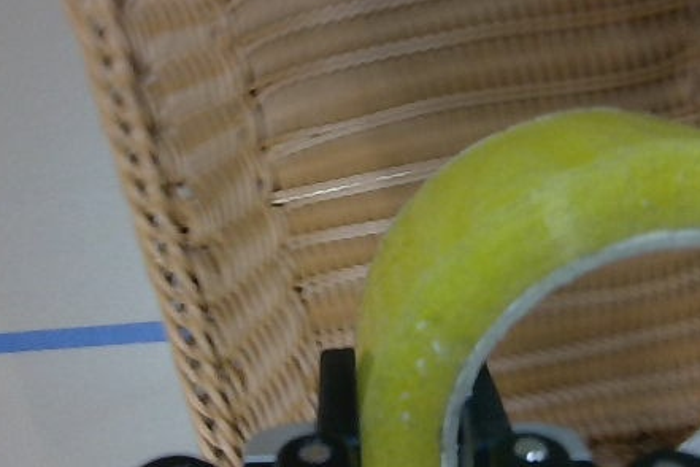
Input: For alignment with the tape at pixel (557, 197), how much vertical motion in the tool frame does the gripper need?
a. up: 5.0 cm b. down: 5.0 cm
Output: a
Input: distance left right from fingers to the tape at pixel (557, 197)?
Output: Right: 2.0 cm.
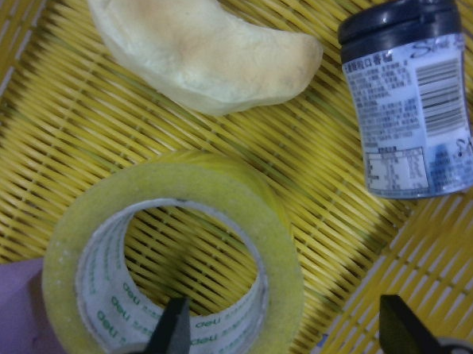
Input: For alignment with the tape at pixel (98, 311), how much vertical motion in the tool frame does the gripper need?
Output: Down: 0.2 cm.
Input: distance left right from fingers to the tape at pixel (98, 311)?
a. right: 8.1 cm b. left: 8.1 cm
Output: b
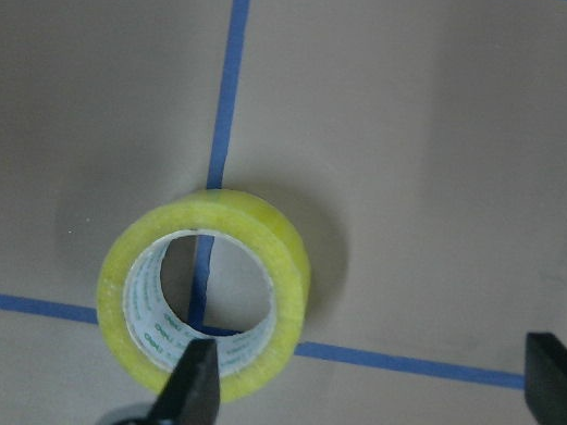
Input: distance left right from fingers to the tape at pixel (146, 337)?
a. left: 11.5 cm b. right: 11.5 cm
Output: a
